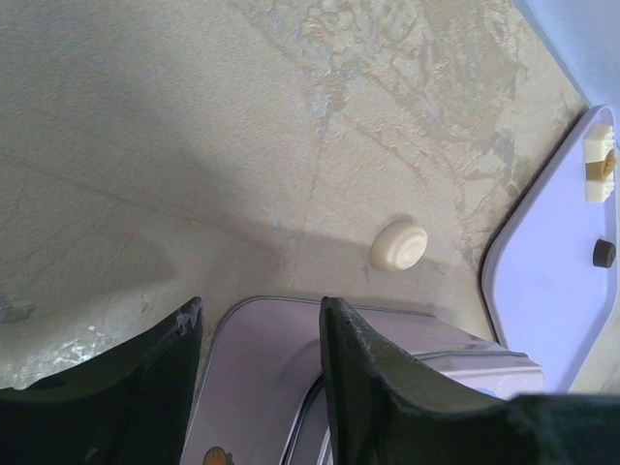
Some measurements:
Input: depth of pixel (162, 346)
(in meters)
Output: Close to 0.096 meters.
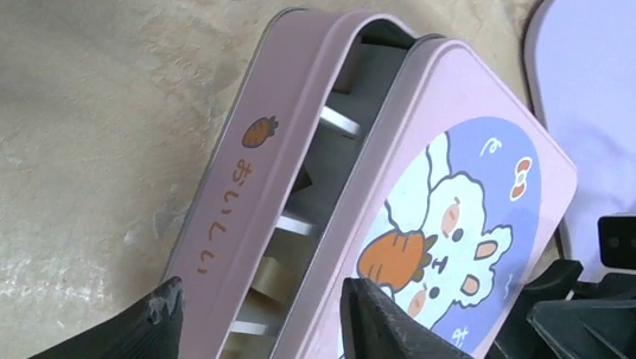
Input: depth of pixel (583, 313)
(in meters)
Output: Close to 0.301 meters.
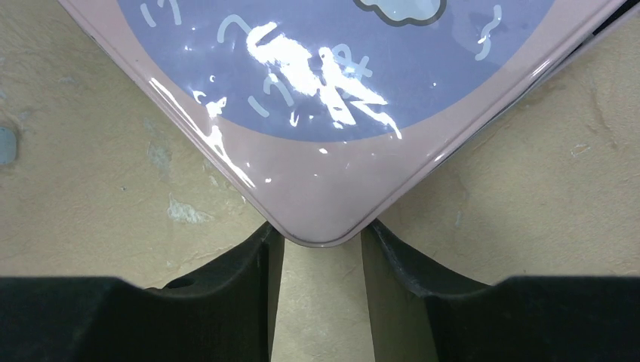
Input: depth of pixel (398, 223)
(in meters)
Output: Close to 0.186 meters.
